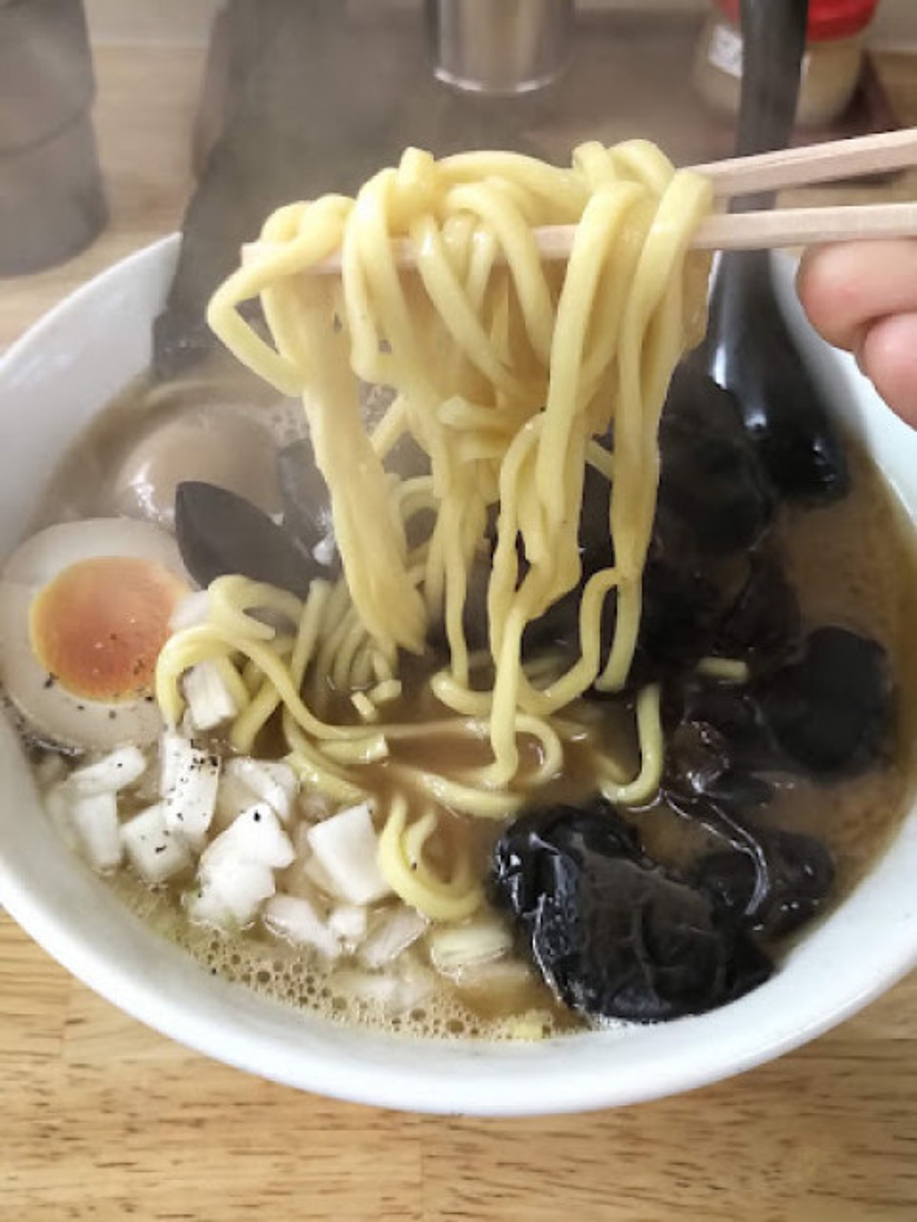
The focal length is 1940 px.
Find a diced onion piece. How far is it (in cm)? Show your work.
Location: (190, 789)
Edge pixels: (188, 739), (195, 850)
Size in pixels = √((195 − 188)² + (850 − 739)²) = 111 px
Physical size ≈ 2.1 cm
Distance from the camera = focal length × physical size / size in pixels = 1940 × 2.1 / 111 = 36.7 cm
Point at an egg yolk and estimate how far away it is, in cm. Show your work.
Location: (104, 625)
Edge pixels: (52, 676), (161, 568)
Size in pixels = √((161 − 52)² + (676 − 568)²) = 153 px
Physical size ≈ 3.0 cm
Distance from the camera = focal length × physical size / size in pixels = 1940 × 3.0 / 153 = 38.0 cm
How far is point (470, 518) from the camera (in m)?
0.354
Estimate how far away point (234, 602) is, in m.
0.372
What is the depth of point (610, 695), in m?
0.378
